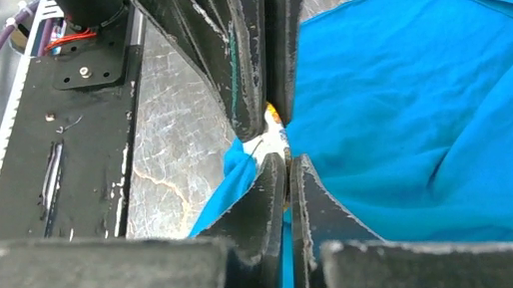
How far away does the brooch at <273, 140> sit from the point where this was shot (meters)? About 0.150 m.
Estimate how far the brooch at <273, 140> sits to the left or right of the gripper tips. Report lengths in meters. 0.005 m left.
